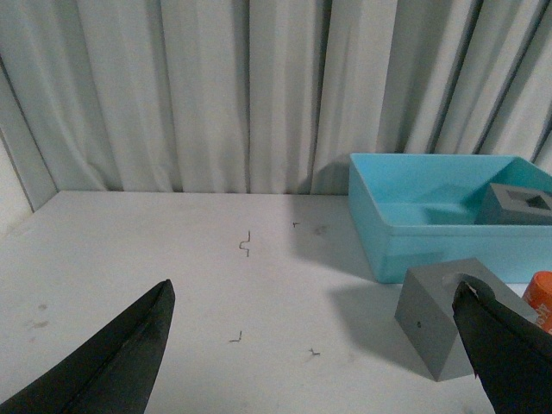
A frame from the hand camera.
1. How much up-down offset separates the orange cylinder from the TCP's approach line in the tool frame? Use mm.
190 mm down
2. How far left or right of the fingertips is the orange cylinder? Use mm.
271 mm to the right
